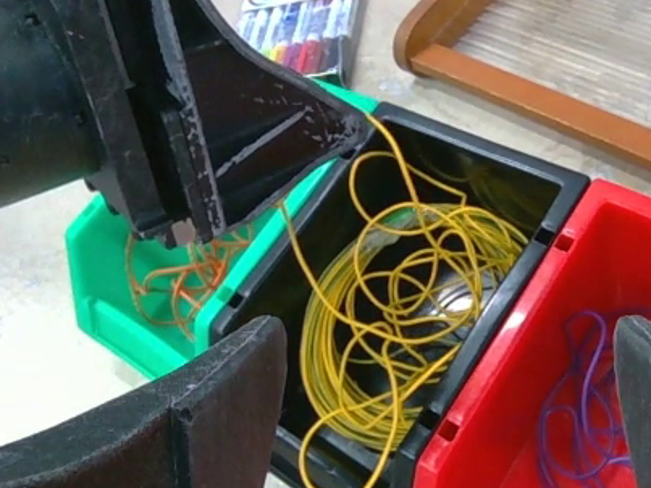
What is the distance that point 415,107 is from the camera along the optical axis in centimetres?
45.9

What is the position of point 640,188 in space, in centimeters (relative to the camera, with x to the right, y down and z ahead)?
(17.3, -3.1, 36.4)

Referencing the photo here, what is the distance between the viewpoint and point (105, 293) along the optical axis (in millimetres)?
422

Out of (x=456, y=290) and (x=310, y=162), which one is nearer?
(x=310, y=162)

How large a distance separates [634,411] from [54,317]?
437 mm

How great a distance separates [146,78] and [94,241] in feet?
0.699

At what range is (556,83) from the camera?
420 millimetres

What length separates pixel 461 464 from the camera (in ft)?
0.876

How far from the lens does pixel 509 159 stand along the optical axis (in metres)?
0.311

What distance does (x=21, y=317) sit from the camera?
50.9 cm

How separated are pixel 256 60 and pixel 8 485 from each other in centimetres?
18.7

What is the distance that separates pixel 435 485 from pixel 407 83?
0.295 meters

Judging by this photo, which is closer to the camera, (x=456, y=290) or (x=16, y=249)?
(x=456, y=290)

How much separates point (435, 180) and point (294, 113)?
13.3 cm

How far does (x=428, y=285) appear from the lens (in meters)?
0.357

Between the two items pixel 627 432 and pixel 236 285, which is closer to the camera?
pixel 627 432

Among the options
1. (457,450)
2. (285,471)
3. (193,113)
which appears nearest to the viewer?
(193,113)

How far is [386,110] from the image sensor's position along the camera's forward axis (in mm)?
355

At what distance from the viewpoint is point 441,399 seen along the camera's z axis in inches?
10.49

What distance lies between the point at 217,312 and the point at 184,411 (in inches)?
9.31

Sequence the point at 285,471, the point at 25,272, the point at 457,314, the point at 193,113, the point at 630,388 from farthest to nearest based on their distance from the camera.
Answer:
1. the point at 25,272
2. the point at 457,314
3. the point at 285,471
4. the point at 193,113
5. the point at 630,388

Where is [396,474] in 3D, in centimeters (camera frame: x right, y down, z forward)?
(2.8, 8.9, 27.0)

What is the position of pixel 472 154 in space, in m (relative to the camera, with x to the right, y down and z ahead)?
(0.069, -0.042, 0.324)
